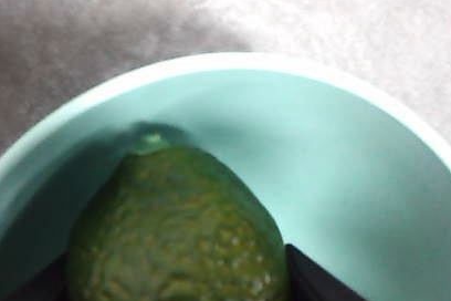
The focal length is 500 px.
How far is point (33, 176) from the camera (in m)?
0.103
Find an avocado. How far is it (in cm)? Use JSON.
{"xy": [179, 294], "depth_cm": 8.2}
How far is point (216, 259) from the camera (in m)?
0.086
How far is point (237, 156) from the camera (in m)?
0.150
